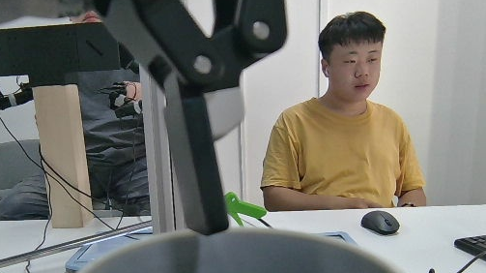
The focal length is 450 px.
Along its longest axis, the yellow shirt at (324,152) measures 0.53 metres.
